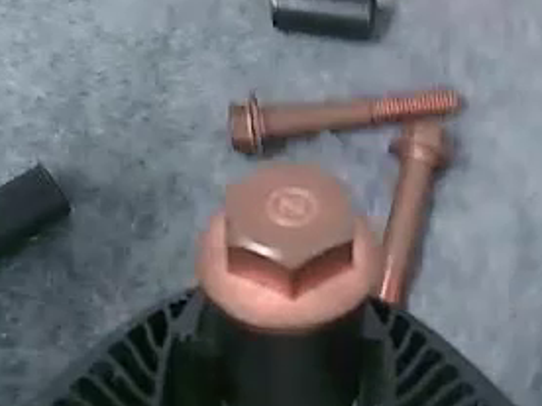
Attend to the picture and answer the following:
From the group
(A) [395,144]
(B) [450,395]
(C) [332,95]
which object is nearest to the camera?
(B) [450,395]

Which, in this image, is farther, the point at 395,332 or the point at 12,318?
the point at 12,318

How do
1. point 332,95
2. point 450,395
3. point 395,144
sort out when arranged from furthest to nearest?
point 332,95 > point 395,144 > point 450,395

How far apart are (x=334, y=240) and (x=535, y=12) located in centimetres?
23.0

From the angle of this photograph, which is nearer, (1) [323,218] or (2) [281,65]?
(1) [323,218]

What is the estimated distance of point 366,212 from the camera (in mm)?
277

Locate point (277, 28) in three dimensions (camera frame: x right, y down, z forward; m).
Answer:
(0.002, -0.061, 0.306)

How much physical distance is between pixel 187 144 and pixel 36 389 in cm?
8.8

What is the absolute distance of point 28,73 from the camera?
0.31 m

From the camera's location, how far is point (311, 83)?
0.988ft

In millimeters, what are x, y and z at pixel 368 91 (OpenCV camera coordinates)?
(33, -38, 298)

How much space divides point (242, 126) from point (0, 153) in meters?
0.08

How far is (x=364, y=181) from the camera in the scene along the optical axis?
0.28 metres

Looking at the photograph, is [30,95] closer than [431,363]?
No

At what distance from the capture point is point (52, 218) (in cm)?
27.9

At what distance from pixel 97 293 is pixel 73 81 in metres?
0.08

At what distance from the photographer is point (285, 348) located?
0.361 ft

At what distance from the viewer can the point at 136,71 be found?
0.31 m

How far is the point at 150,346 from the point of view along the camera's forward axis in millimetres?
114

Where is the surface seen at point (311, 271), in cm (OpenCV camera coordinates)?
(0.5, 0.8, 10.5)

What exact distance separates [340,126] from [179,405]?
18.0 centimetres

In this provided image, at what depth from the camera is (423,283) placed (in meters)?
0.27

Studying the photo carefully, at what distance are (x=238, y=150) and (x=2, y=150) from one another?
8.0 cm
